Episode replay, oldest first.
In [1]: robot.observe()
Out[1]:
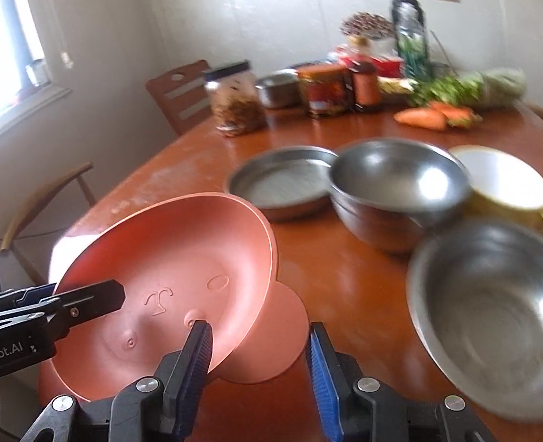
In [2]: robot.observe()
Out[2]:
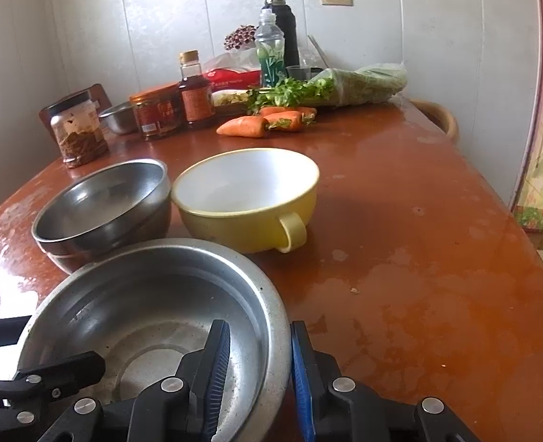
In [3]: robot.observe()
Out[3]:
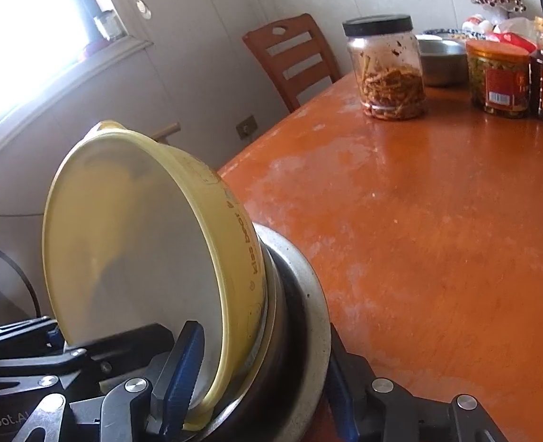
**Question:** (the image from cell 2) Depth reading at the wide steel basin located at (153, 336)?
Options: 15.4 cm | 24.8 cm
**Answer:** 15.4 cm

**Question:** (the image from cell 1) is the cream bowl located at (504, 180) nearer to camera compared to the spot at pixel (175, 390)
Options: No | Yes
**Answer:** No

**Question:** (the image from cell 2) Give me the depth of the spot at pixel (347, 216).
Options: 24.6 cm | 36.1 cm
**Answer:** 24.6 cm

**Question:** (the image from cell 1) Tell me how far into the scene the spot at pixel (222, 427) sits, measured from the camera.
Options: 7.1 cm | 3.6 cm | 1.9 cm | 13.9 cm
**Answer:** 13.9 cm

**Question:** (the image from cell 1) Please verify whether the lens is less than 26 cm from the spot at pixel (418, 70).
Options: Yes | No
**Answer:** No

